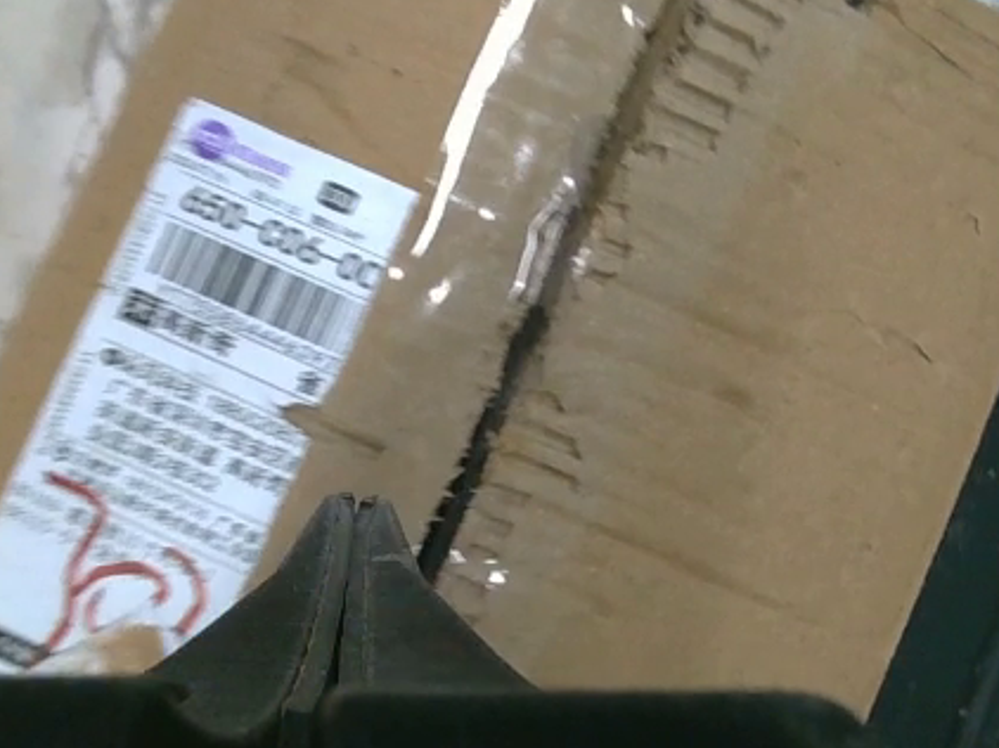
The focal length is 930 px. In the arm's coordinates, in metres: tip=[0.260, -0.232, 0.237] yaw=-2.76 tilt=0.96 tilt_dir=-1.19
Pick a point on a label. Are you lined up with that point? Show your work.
Label: at (162, 455)
Spot straight below the gripper: (363, 512)
Gap right in the picture ≈ -0.039 m
Gap up in the picture ≈ 0.011 m
Picture right, in the arm's axes = (cos(yaw), sin(yaw)) = (cos(-2.76), sin(-2.76)) = (-0.928, -0.372)
Picture up, in the arm's axes = (-sin(yaw), cos(yaw)) = (0.372, -0.928)
Move = gap right × picture right + gap up × picture up = -0.039 × (-0.928, -0.372) + 0.011 × (0.372, -0.928) = (0.040, 0.004) m
Goal = tip + move = (0.260, -0.232) + (0.040, 0.004) = (0.300, -0.228) m
Length of the move = √(0.040² + 0.004²) = 0.040 m
Lined up (within 0.02 m)? 0.040 ≥ 0.02, so no
